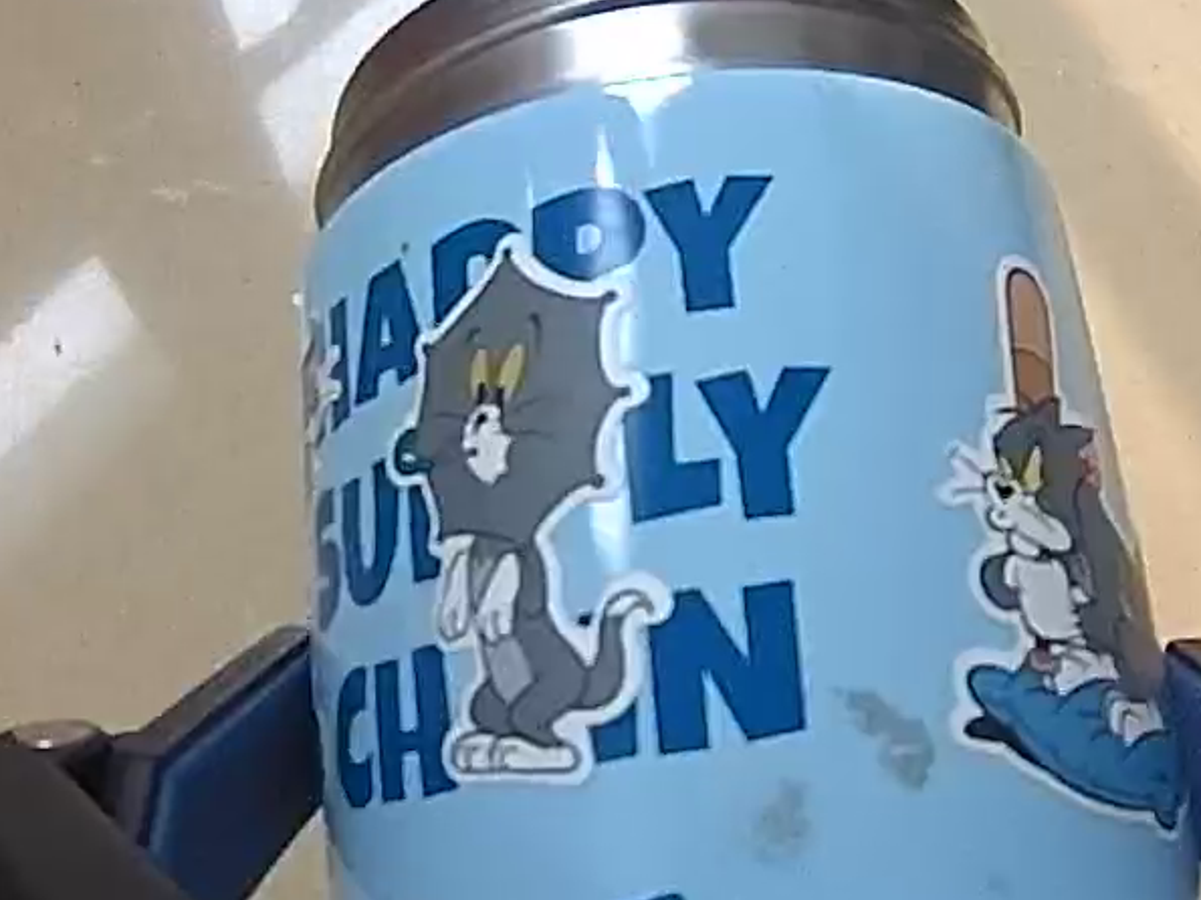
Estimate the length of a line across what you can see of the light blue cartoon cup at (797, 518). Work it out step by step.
True span: about 6.7 cm
Edge pixels: (316, 538), (1124, 505)
Span in the image = sqrt((1124 - 316)^2 + (538 - 505)^2) = 809 px
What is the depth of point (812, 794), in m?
0.100
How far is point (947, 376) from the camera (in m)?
0.115
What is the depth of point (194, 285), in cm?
20.2
